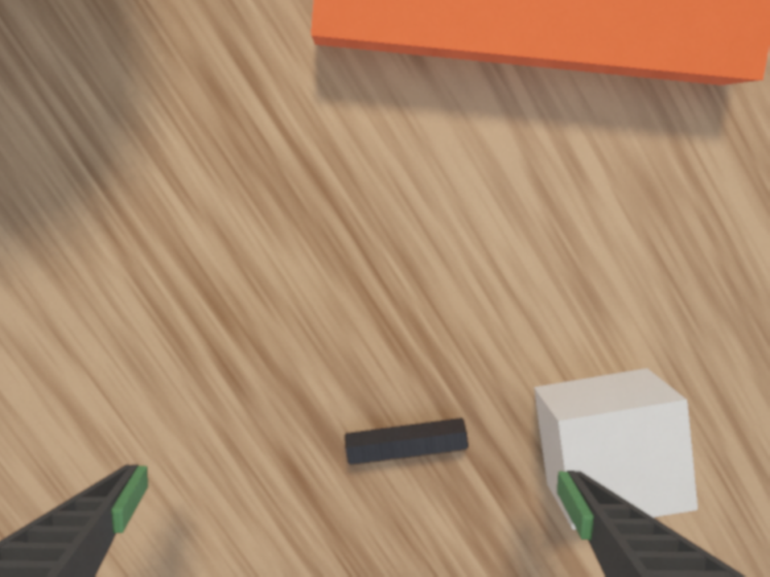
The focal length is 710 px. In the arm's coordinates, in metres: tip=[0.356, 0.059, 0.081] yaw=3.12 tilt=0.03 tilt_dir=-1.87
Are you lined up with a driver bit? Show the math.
Driver bit: at (406, 441)
Where the gripper would land: (351, 405)
Offset right in the image ≈ 0.014 m
Offset up in the image ≈ -0.007 m
Image right, in the arm's axes = (cos(yaw), sin(yaw)) = (cos(3.12), sin(3.12)) = (-1.000, 0.022)
Image up, in the arm's axes = (-sin(yaw), cos(yaw)) = (-0.022, -1.000)
Move = offset right * image right + offset up * image up = 0.014 * (-1.000, 0.022) + (-0.007) * (-0.022, -1.000) = (-0.014, 0.007) m
Target = tip + move = (0.356, 0.059) + (-0.014, 0.007) = (0.342, 0.066) m
Distance to move = sqrt((-0.014)^2 + 0.007^2) = 0.016 m
Lined up (within 0.02 m)? 0.016 < 0.02, so yes
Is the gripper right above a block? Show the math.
Block: at (621, 439)
Where the gripper would land: (351, 405)
Offset right in the image ≈ 0.063 m
Offset up in the image ≈ 0.001 m
Image right, in the arm's axes = (cos(yaw), sin(yaw)) = (cos(3.12), sin(3.12)) = (-1.000, 0.022)
Image up, in the arm's axes = (-sin(yaw), cos(yaw)) = (-0.022, -1.000)
Move = offset right * image right + offset up * image up = 0.063 * (-1.000, 0.022) + 0.001 * (-0.022, -1.000) = (-0.063, 0.000) m
Target = tip + move = (0.356, 0.059) + (-0.063, 0.000) = (0.293, 0.059) m
Distance to move = sqrt((-0.063)^2 + 0.000^2) = 0.063 m
Lined up (within 0.02 m)? 0.063 >= 0.02, so no
